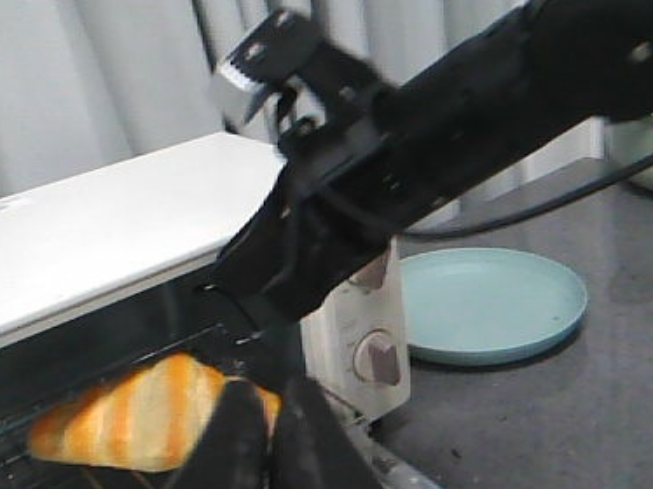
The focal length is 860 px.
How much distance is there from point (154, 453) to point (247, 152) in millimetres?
249

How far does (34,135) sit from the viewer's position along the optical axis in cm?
67.8

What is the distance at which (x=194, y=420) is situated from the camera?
484 millimetres

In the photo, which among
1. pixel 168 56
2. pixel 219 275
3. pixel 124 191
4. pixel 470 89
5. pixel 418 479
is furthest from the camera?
pixel 168 56

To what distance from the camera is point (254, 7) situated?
79.8 cm

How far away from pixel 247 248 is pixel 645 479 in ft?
1.118

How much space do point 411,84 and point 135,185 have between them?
1.017ft

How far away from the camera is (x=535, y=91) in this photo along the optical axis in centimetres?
31.8

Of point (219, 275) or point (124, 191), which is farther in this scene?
point (124, 191)

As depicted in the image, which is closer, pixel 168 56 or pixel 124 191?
pixel 124 191

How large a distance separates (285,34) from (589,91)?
118 millimetres

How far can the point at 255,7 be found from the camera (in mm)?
799

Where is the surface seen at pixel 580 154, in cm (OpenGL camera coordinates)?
(33.5, 12.0, -116.4)

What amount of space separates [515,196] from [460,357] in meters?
0.409

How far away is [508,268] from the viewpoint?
835mm

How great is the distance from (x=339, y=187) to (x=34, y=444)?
0.928ft

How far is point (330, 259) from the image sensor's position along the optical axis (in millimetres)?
362

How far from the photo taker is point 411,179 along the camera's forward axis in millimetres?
347

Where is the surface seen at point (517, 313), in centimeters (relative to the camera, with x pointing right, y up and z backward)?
(16.9, -6.0, -78.2)

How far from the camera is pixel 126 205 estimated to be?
0.564 m

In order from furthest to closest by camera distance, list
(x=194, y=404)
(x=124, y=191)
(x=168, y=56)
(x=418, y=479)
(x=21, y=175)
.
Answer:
1. (x=168, y=56)
2. (x=21, y=175)
3. (x=124, y=191)
4. (x=418, y=479)
5. (x=194, y=404)

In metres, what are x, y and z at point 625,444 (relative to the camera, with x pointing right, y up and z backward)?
(0.203, -0.136, -0.615)

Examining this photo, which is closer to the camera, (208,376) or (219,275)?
(219,275)
